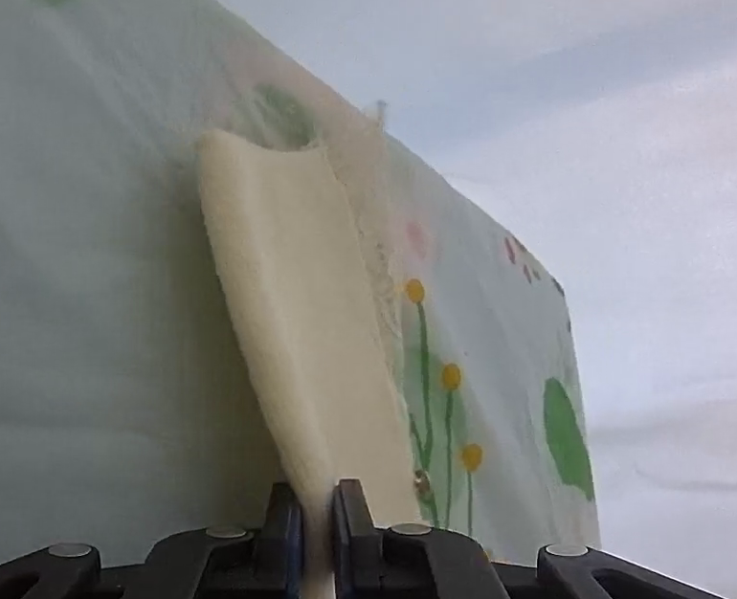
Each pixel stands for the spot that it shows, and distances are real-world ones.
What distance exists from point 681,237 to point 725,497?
162 mm

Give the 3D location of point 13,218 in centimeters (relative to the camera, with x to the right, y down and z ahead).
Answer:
(-6.8, -1.6, 12.6)

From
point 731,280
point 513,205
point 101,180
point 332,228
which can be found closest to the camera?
point 101,180

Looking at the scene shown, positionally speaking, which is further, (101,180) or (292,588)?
(101,180)

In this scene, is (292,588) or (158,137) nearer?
(292,588)

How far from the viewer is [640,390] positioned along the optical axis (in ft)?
1.403

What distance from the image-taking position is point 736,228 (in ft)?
1.278

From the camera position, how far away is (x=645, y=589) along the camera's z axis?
0.271ft

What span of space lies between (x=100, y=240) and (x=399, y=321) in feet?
0.405

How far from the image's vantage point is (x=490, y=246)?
0.351 metres

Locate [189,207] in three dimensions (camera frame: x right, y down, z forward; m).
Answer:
(-0.043, -0.023, 0.171)

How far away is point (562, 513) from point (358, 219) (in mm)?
208

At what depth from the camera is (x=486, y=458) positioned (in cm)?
28.6

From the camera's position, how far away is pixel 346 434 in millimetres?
168

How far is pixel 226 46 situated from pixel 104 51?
50 millimetres

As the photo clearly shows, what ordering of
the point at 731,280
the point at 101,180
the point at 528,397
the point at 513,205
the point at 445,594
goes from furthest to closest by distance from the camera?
the point at 513,205 → the point at 731,280 → the point at 528,397 → the point at 101,180 → the point at 445,594

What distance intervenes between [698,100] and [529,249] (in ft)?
0.475

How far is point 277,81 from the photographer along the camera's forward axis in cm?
21.6

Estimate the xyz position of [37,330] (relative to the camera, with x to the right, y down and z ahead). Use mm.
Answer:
(-62, 6, 125)

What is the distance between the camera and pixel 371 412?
0.587ft

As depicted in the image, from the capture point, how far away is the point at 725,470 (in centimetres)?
39.6

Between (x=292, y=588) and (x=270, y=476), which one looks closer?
(x=292, y=588)

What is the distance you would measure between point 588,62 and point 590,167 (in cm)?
7.3
